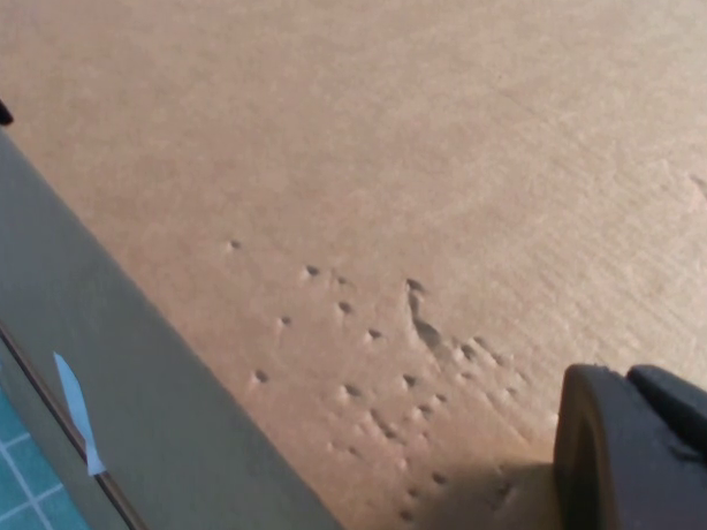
Query: What is the depth value of the spot at (407, 154) in mm? Answer in a sentence.
Result: Looking through the camera, the spot at (407, 154) is about 176mm away.
Query: Need to know if the spot at (359, 158) is further from the camera than the spot at (318, 235).
Result: Yep
Query: Depth-wise, the spot at (17, 462) or the spot at (479, 345): which comes first? Answer in a sentence.
Result: Of the spot at (17, 462) and the spot at (479, 345), the one in front from the camera's view is the spot at (479, 345).
Query: distance between the spot at (359, 158) and the spot at (407, 154) in mm? Answer in a sentence.
Result: A string stretched from the spot at (359, 158) to the spot at (407, 154) would measure 12mm.
Query: Guess how far the spot at (464, 263) is from the lens. Report lengths in mm. Tell me briefly.
Result: The depth at the spot at (464, 263) is 152mm.
Query: dist the spot at (17, 462) to the spot at (479, 345) in mm? Answer in a sentence.
Result: Measured point to point, the spot at (17, 462) and the spot at (479, 345) are 383mm apart.
Query: Judging from the image, how far is the spot at (464, 263) from the spot at (318, 235) in mm? Tell me briefly.
Result: The spot at (464, 263) and the spot at (318, 235) are 33mm apart.
